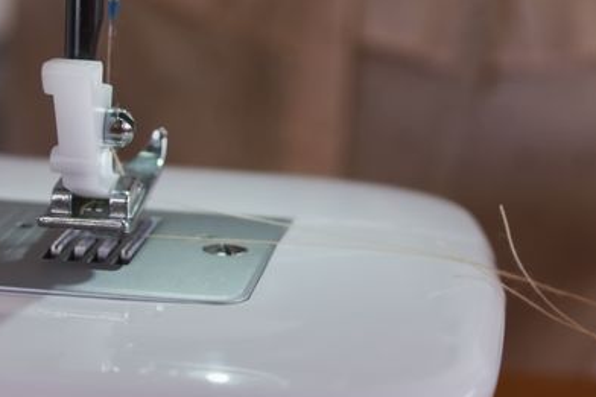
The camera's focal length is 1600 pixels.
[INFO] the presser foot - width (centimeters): 2.0
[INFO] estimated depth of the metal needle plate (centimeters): 30.1
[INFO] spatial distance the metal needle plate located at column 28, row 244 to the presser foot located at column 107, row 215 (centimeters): 1.6
